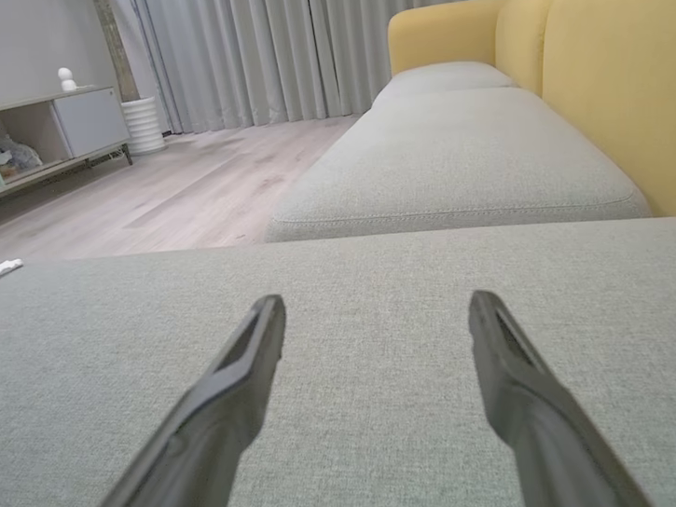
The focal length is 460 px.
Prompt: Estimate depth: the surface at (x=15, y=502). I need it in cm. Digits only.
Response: 22.7

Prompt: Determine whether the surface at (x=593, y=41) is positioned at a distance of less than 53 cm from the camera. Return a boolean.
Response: False

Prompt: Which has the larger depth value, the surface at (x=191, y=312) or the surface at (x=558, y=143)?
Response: surface at (x=558, y=143)

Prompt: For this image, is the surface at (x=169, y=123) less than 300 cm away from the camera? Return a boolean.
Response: False

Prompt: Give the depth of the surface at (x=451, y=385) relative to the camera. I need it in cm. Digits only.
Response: 24.1

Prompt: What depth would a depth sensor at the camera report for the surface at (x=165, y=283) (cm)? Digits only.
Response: 42.4

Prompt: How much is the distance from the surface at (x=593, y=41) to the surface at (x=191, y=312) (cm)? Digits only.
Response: 99.8

